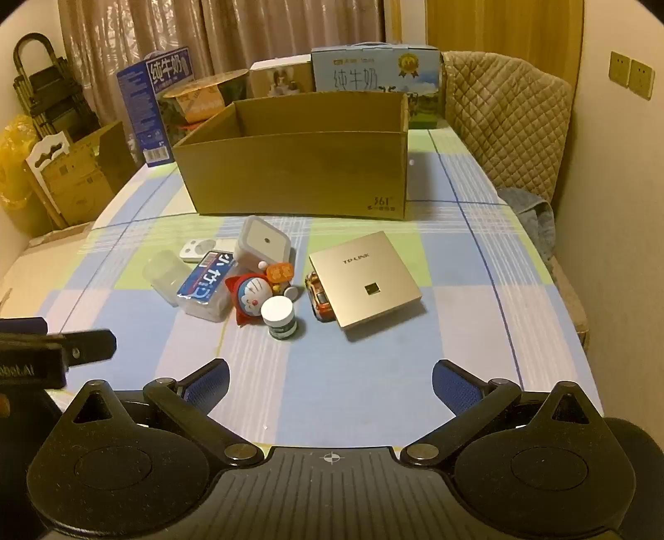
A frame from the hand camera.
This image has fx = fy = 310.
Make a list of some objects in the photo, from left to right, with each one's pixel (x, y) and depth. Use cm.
- brown cardboard box: [81, 182], 96.5 cm
- blue milk carton box: [141, 84], 48.3 cm
- clear plastic cup: [165, 271], 37.1 cm
- white remote control: [194, 251], 39.3 cm
- orange toy figure: [279, 276], 31.6 cm
- brown cardboard box: [289, 75], 53.3 cm
- red toy car: [322, 309], 30.3 cm
- brown cardboard box: [340, 153], 35.2 cm
- gold square router box: [363, 279], 30.0 cm
- blue milk carton box: [414, 70], 52.3 cm
- beige quilted chair: [513, 116], 63.7 cm

